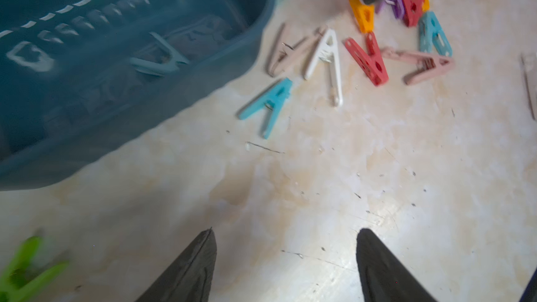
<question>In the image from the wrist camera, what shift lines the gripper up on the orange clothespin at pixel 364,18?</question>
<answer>Right by 0.092 meters, up by 0.082 meters.</answer>
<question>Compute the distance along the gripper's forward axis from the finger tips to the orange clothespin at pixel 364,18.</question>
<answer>Around 0.195 meters.</answer>
